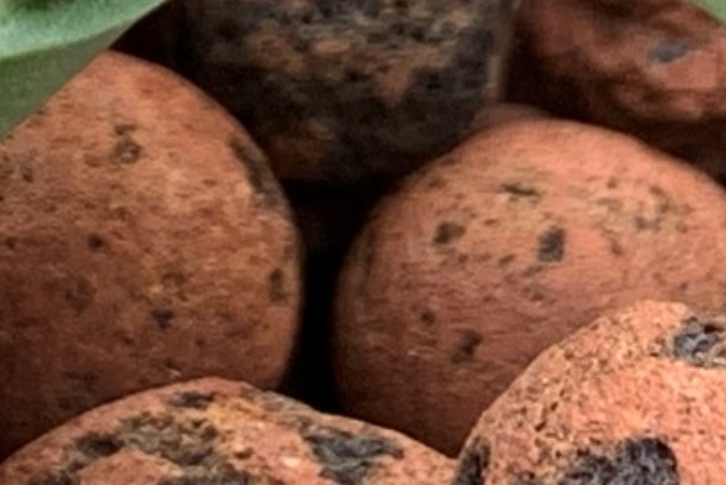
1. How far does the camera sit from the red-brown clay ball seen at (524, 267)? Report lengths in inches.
3.8 in.
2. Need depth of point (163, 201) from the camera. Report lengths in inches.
3.7 in.
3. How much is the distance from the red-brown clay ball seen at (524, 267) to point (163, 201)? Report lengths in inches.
0.5 in.
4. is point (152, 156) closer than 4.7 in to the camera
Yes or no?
Yes.
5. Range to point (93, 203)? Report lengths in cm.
9.3 cm.
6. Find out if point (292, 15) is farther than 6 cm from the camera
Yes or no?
Yes.
